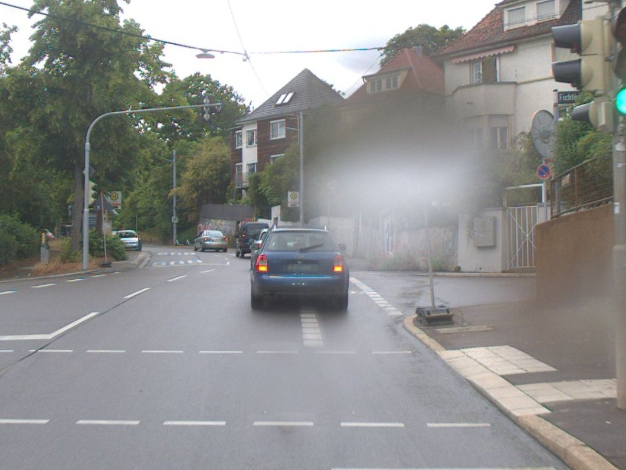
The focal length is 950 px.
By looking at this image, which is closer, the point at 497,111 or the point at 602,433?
the point at 602,433

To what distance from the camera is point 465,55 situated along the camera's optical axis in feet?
165

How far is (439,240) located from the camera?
3203cm

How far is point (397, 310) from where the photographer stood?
16.2 meters

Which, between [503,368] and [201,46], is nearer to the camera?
[503,368]

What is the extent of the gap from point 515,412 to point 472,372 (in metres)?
1.95

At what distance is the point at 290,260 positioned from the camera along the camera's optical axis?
51.3 feet

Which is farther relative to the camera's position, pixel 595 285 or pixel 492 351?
pixel 595 285

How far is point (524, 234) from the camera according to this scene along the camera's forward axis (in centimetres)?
3021

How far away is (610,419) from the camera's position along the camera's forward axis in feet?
22.9

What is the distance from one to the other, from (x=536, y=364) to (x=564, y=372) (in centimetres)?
76

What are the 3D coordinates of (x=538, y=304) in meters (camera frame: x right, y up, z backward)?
(3.59, -1.06, -15.15)

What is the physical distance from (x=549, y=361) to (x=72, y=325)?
726cm

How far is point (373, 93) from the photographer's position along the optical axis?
251 feet

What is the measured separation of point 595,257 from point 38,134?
27814mm

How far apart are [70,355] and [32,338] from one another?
1793mm

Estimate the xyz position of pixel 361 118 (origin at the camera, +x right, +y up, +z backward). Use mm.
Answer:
(3975, 9041, -77642)

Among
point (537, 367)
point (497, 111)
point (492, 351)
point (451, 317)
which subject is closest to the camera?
point (537, 367)

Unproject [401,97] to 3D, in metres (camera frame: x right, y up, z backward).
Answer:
(6.93, 10.27, -74.41)

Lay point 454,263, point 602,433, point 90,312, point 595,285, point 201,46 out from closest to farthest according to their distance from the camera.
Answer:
point 602,433 < point 595,285 < point 90,312 < point 201,46 < point 454,263

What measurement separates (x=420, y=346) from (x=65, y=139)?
94.5 feet

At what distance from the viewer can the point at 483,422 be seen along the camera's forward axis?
296 inches

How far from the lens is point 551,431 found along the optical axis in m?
6.86
